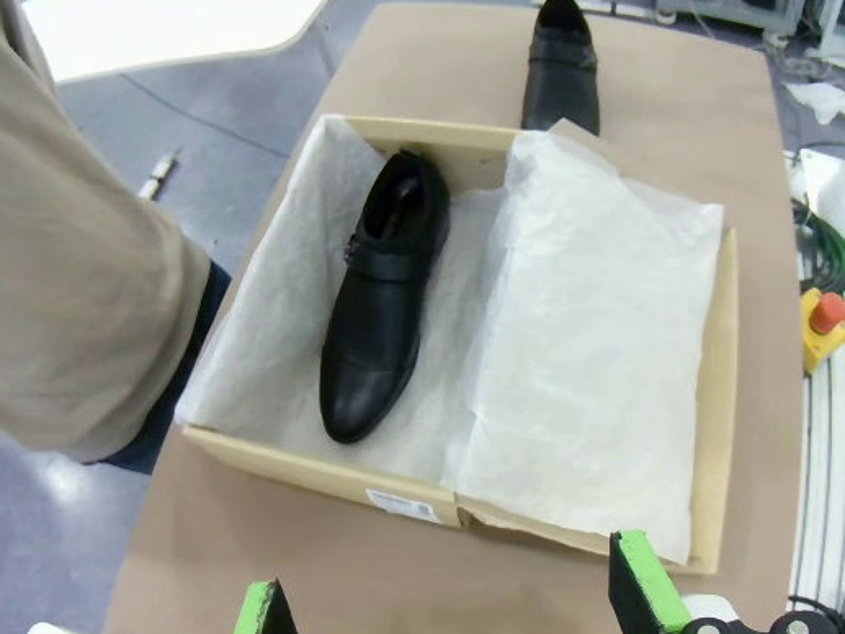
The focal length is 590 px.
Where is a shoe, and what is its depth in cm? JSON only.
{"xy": [370, 353], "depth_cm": 50.5}
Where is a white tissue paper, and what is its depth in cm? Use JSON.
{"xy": [543, 407], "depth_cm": 41.4}
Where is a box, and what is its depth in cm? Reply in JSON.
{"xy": [468, 154], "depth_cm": 53.9}
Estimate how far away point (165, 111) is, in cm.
214.2
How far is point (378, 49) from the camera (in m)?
0.752
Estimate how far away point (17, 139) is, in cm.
44.4
